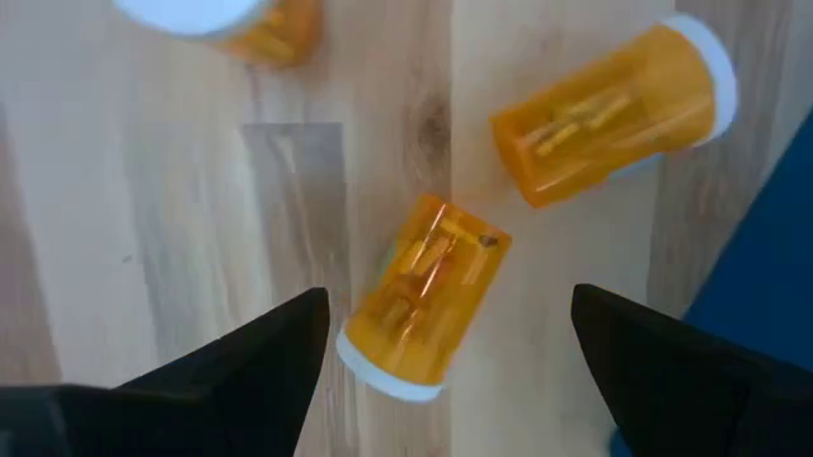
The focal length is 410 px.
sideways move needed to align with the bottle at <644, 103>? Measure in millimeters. 65 millimeters right
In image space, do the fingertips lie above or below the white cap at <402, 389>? above
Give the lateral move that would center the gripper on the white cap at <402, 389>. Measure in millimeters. 13 millimeters left
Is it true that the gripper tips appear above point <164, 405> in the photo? yes
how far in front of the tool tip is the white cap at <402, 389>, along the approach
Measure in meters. 0.017 meters
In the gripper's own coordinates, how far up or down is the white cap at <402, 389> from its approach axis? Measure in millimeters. 43 millimeters down
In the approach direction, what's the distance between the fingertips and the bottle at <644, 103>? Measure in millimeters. 41 millimeters
